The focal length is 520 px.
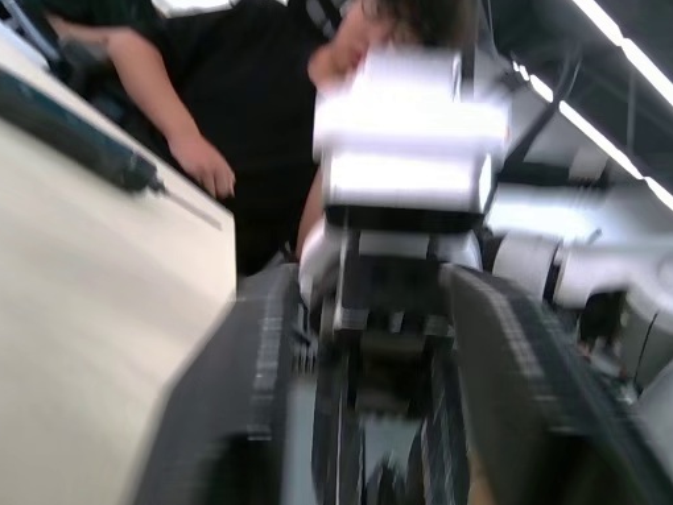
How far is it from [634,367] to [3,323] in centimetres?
33.7

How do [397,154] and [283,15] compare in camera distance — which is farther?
[283,15]

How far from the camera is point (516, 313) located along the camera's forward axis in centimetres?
7.4

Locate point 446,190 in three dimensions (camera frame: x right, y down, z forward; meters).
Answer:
(0.025, -0.014, 0.120)

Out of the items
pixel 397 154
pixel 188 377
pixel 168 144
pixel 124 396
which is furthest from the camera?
pixel 168 144

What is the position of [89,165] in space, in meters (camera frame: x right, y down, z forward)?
(-0.230, -0.081, 0.480)

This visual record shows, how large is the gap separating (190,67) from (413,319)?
0.99m

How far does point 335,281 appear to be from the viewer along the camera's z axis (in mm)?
140

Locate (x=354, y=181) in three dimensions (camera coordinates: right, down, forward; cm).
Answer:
(0.4, -1.6, 11.5)

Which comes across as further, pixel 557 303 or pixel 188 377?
pixel 557 303

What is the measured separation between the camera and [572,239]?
33.6 centimetres

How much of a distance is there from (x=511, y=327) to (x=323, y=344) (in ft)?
0.27

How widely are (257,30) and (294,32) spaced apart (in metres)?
0.07

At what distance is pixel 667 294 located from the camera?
11.03 inches

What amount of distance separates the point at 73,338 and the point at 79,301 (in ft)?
0.11

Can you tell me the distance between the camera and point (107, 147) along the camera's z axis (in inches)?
19.05

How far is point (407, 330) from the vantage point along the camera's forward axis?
13.7 cm

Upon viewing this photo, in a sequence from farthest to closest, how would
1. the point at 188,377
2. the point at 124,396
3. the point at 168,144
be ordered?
1. the point at 168,144
2. the point at 124,396
3. the point at 188,377

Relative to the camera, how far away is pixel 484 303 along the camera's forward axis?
0.08 metres

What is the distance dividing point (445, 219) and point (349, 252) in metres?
0.03

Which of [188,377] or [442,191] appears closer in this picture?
[188,377]

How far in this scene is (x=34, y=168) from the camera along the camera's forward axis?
1.349ft

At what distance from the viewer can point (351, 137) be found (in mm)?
111
